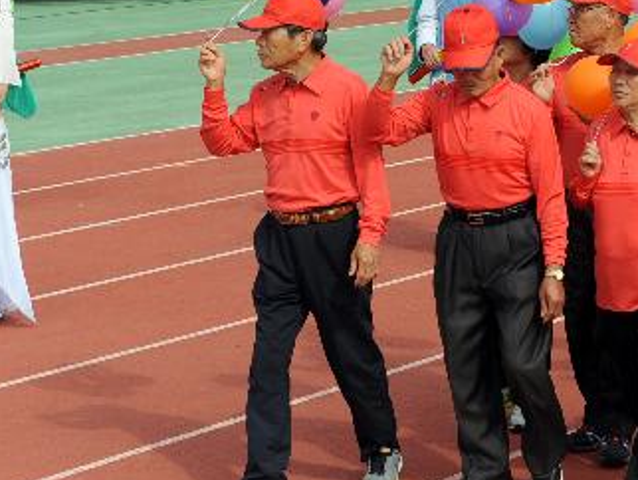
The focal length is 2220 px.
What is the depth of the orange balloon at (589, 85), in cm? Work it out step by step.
Opposite edges: (587, 56), (587, 122)
Actual size ≈ 25.6 cm
Apparent size = 122 − 56 = 66 px
Distance from the camera = focal length × actual size / apparent size = 2220 × 25.6 / 66 = 861.1 cm
